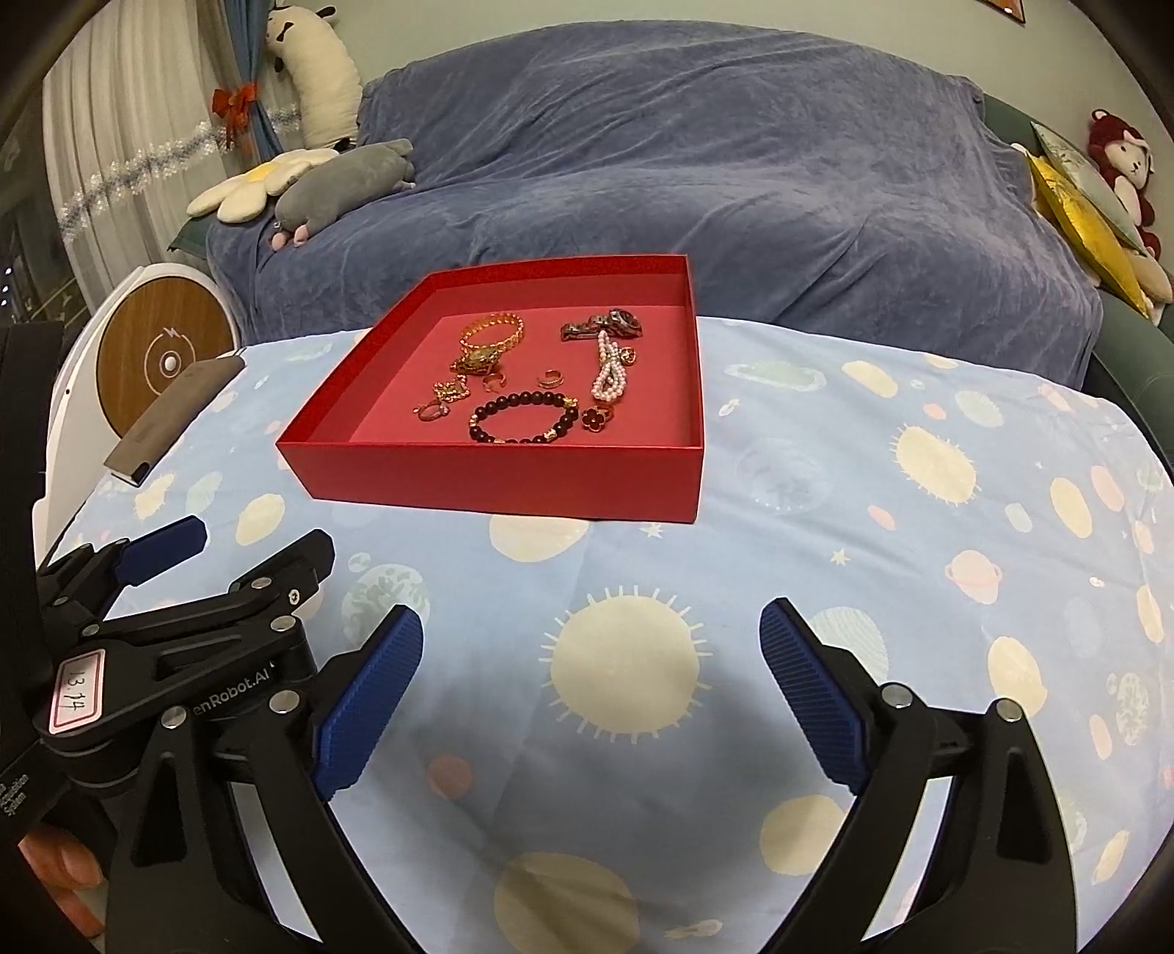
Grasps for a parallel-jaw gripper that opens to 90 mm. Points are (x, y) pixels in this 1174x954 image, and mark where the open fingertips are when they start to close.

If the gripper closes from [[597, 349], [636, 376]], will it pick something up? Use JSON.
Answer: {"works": false, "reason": "slips"}

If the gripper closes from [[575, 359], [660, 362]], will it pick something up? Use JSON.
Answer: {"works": true}

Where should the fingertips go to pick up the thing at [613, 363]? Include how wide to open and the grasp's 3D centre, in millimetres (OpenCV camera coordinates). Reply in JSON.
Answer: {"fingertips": [[582, 372], [643, 376]], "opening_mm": 42, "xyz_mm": [17, -70, 302]}

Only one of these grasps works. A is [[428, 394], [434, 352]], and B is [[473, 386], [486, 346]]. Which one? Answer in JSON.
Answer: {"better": "B", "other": "misses"}

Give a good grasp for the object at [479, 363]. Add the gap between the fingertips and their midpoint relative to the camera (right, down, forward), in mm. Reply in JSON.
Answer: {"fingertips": [[477, 387], [481, 346]], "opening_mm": 61, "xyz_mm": [-83, -85, 331]}

